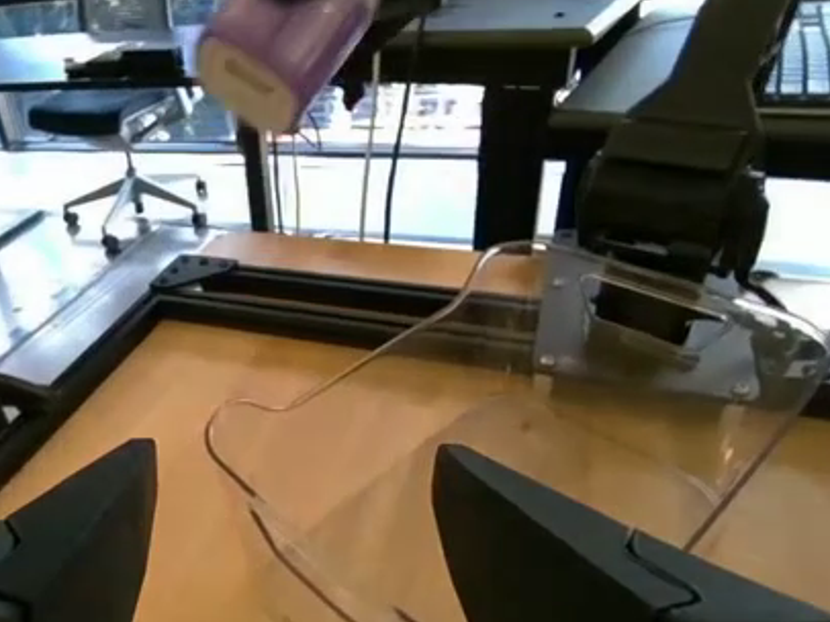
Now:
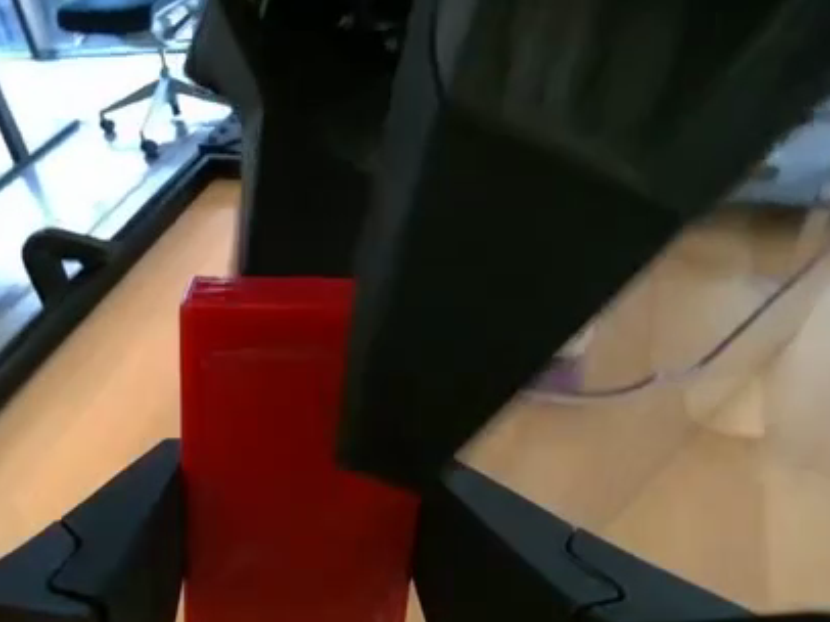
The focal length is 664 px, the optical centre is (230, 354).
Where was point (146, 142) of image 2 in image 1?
[107, 237]
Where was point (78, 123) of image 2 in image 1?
[42, 214]
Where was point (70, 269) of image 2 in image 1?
[9, 413]
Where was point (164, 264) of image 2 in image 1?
[108, 410]
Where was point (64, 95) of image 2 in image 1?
[30, 184]
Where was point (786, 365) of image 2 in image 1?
hidden
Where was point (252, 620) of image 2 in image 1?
moved
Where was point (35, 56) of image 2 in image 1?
[5, 146]
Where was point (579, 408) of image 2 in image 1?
hidden
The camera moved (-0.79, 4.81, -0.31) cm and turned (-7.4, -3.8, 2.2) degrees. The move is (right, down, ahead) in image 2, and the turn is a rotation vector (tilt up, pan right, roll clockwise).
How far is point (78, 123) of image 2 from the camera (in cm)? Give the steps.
Match in image 1: (42, 214)
Lens distortion: small
Without the rotation = (42, 214) rotated by (7.4, 3.8, -2.2) degrees = (76, 131)
Disparity in y = 131 - 123 = 8 px, too small to triangulate
Estimated depth ~ 313.3 cm
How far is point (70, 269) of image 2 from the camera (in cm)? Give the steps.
Match in image 1: (9, 413)
Lens distortion: small
Without the rotation = (9, 413) rotated by (7.4, 3.8, -2.2) degrees = (58, 334)
Disparity in y = 334 - 269 = 65 px
Pixels from centre = 334 - 354 = -20 px
Depth = (focal length * move down - pixels from centre * move ahead) / disparity = (664 * 4.81 - (-20) * (-0.31)) / 65 = (3193.84 - 6.2) / 65 = 3187.64 / 65 = 49.0 cm
